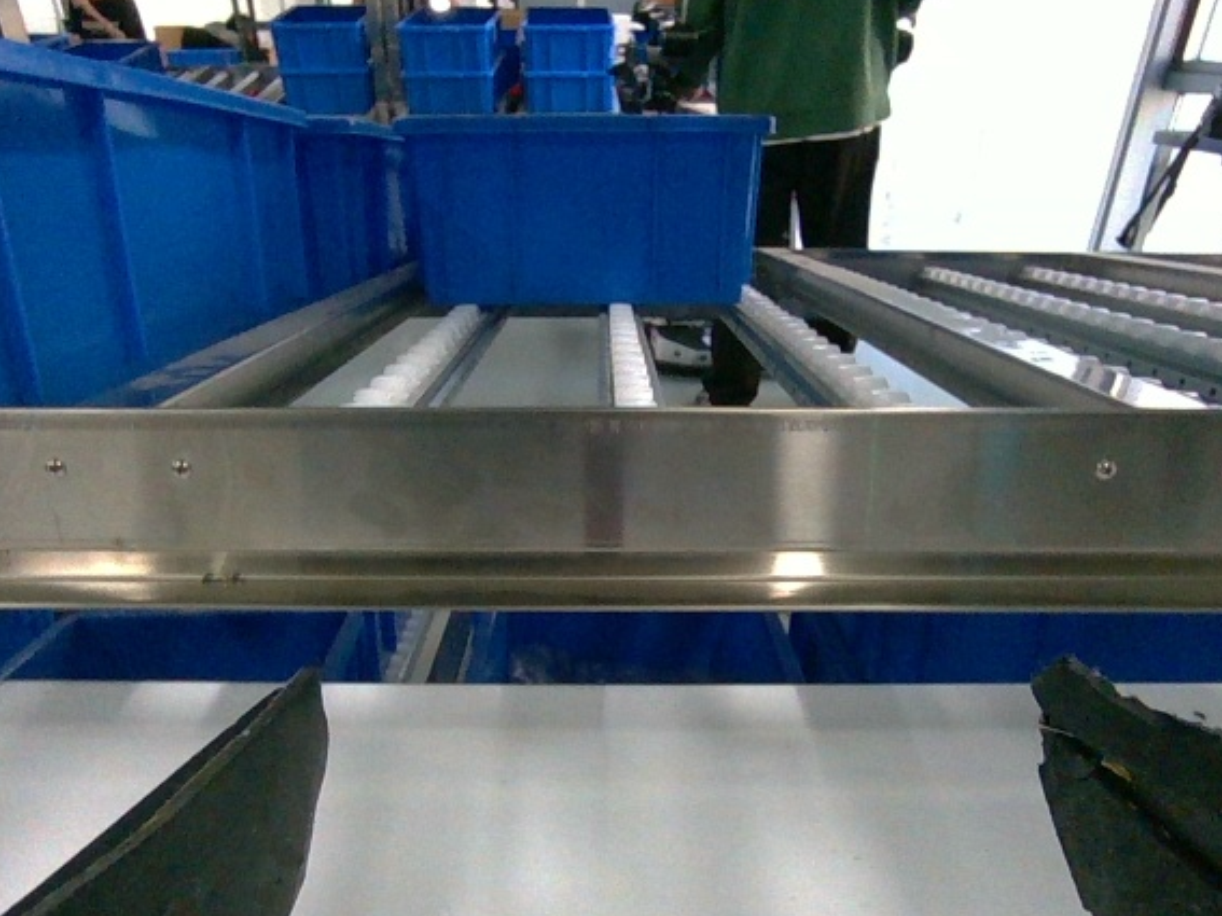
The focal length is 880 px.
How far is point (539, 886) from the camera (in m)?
0.370
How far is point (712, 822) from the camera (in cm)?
40.0
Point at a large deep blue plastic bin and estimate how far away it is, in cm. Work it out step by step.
Pixel: (529, 218)
Opposite edges: (417, 210), (753, 210)
Size in pixels = 753 - 417 = 336 px
Physical size ≈ 32.0 cm
Distance from the camera = focal length × physical size / size in pixels = 880 × 32.0 / 336 = 83.8 cm
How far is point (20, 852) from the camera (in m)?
0.386
